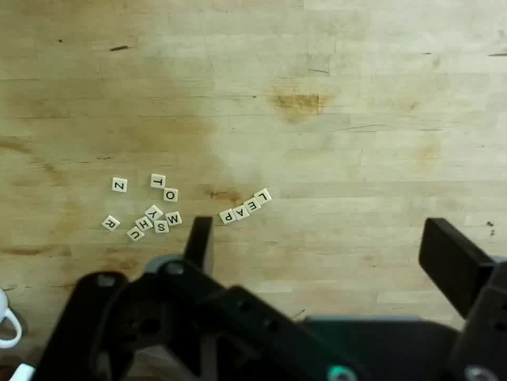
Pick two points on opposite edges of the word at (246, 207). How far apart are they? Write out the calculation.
True span ≈ 7.5 cm
Endpoints: (223, 221), (269, 195)
Apparent span = √((269 - 223)² + (221 - 195)²) = 53 px
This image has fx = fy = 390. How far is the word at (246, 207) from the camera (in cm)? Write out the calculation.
Depth = focal length × true span / apparent span = 390 × 7.5 / 53 = 55.2 cm
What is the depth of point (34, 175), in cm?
51.9
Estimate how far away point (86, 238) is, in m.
0.561
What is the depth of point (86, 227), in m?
0.553
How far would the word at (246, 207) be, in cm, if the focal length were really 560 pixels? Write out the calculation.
Depth = focal length × true span / apparent span = 560 × 7.5 / 53 = 79.2 cm
